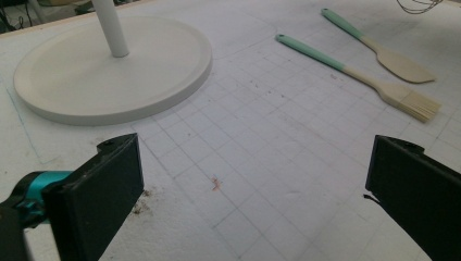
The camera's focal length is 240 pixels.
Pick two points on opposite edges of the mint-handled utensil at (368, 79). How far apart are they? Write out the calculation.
Physical span: about 19.5 cm
Edges: (282, 34), (434, 114)
Span in pixels = sqrt((434 - 282)^2 + (114 - 34)^2) = 172 px
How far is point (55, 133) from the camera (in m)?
0.203
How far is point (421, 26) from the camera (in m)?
0.370
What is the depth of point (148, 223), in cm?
15.2
